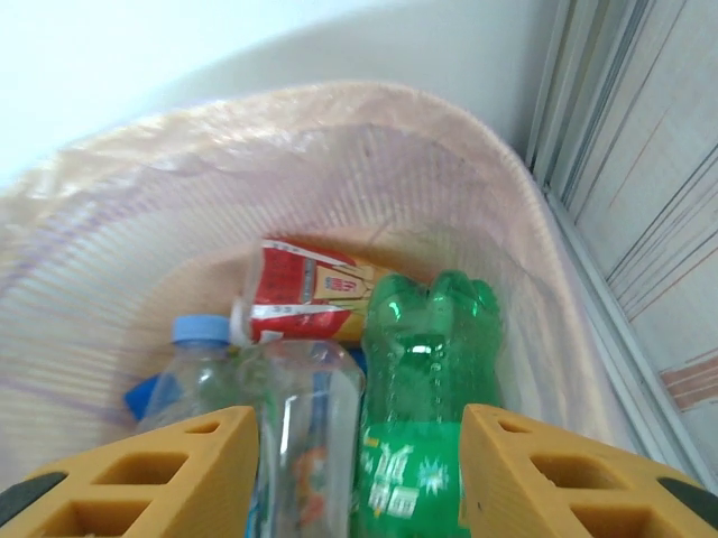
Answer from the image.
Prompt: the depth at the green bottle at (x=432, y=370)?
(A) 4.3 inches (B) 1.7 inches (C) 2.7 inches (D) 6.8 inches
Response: (D) 6.8 inches

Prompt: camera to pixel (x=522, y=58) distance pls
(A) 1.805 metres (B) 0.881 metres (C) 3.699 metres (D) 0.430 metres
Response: (D) 0.430 metres

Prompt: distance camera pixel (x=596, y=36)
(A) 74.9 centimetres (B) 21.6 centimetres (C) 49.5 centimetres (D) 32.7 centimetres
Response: (D) 32.7 centimetres

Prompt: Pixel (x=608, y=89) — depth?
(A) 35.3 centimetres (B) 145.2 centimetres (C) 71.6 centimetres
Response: (A) 35.3 centimetres

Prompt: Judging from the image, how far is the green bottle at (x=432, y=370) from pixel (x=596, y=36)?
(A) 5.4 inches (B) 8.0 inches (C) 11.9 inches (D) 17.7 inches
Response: (C) 11.9 inches

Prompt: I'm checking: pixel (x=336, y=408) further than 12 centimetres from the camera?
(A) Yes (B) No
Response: (A) Yes

